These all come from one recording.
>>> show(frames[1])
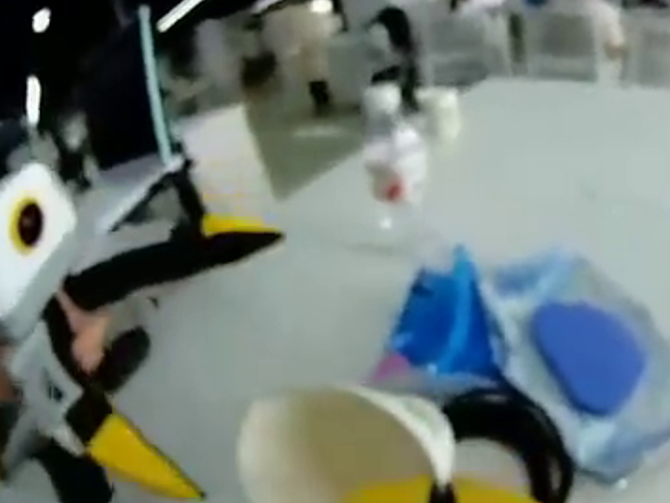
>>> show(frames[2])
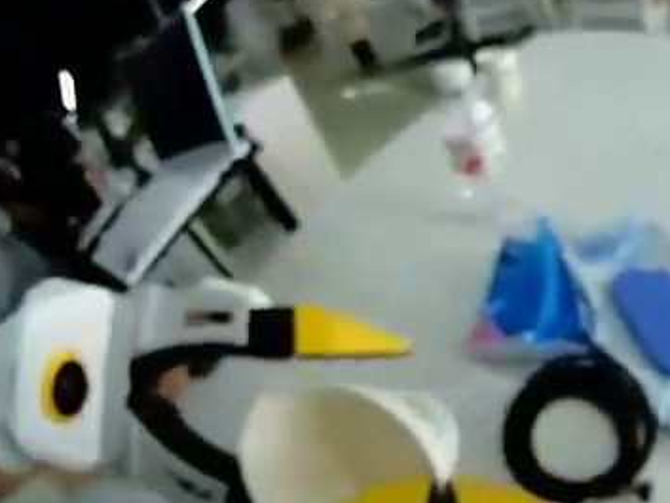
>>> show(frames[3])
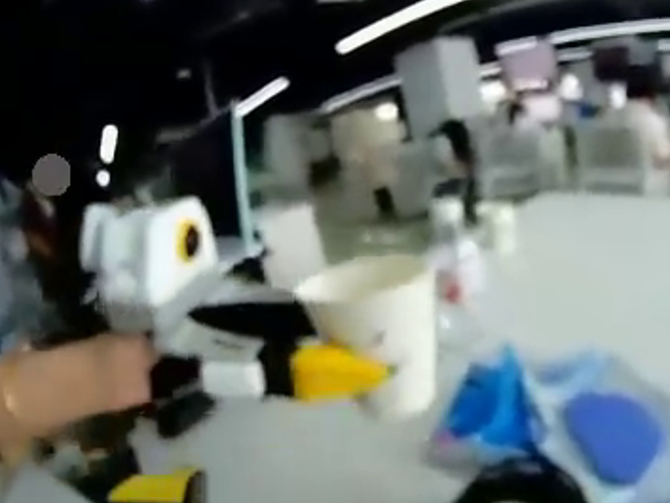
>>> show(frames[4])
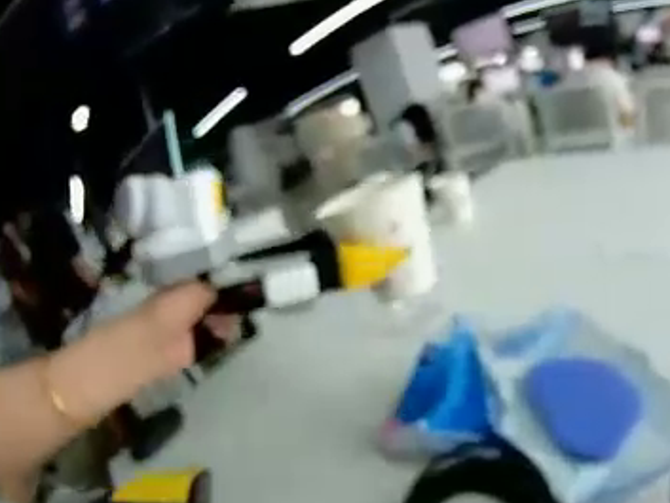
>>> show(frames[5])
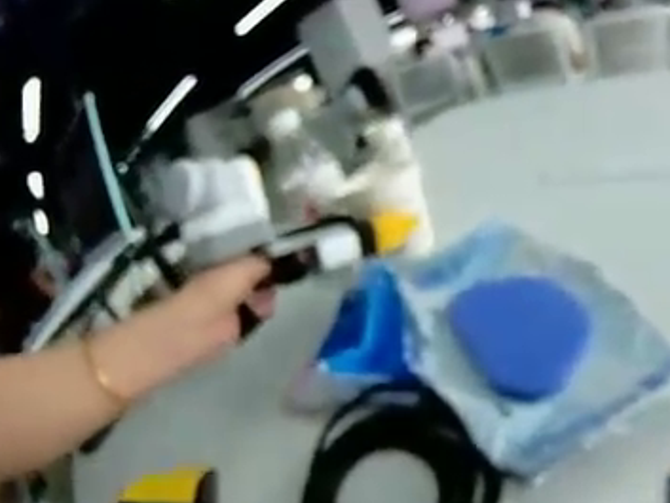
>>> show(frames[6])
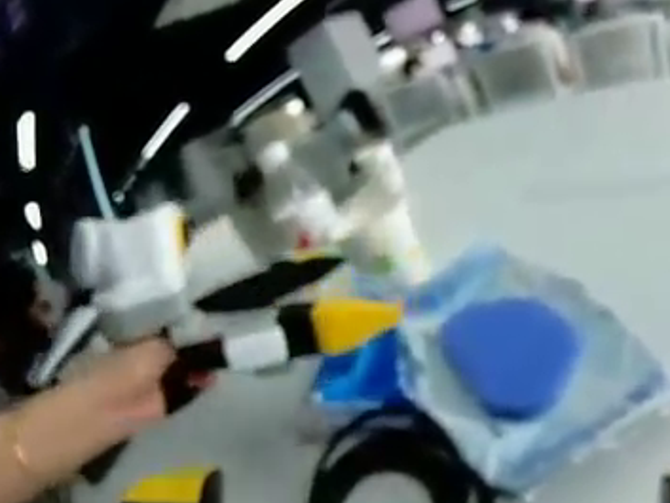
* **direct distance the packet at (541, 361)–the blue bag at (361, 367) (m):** 0.117
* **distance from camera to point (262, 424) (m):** 0.313
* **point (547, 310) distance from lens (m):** 0.224
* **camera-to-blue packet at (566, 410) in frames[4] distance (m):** 0.227
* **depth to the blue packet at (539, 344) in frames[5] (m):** 0.190
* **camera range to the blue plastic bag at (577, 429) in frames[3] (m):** 0.258
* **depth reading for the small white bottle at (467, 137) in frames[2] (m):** 0.368
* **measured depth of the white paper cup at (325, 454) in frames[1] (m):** 0.121
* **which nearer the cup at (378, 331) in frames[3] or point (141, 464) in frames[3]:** cup at (378, 331) in frames[3]
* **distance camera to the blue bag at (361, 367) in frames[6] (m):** 0.258
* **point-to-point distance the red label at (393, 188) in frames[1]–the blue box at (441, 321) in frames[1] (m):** 0.147
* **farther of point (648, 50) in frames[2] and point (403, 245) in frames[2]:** point (648, 50) in frames[2]
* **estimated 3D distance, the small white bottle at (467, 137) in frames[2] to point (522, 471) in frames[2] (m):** 0.301
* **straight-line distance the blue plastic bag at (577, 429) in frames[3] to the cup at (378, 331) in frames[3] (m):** 0.206
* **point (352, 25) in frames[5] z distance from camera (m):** 4.924
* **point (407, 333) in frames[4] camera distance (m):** 0.455
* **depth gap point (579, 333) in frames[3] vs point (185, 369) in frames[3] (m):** 0.197
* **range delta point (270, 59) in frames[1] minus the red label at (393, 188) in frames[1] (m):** 4.885
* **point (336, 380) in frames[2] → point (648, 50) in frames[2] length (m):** 0.893
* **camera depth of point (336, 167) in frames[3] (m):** 5.991
